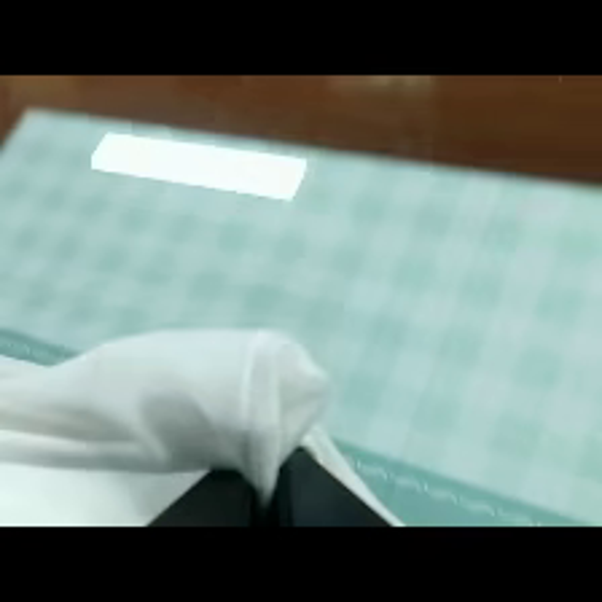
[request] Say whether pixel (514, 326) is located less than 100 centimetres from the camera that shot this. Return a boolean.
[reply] true
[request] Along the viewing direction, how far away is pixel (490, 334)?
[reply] 65.3 centimetres
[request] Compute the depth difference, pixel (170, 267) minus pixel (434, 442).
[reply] 17.8 centimetres
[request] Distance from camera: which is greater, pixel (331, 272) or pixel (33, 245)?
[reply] pixel (33, 245)
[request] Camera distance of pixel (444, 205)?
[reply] 73.7 centimetres
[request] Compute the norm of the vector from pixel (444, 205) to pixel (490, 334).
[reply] 17.7 centimetres
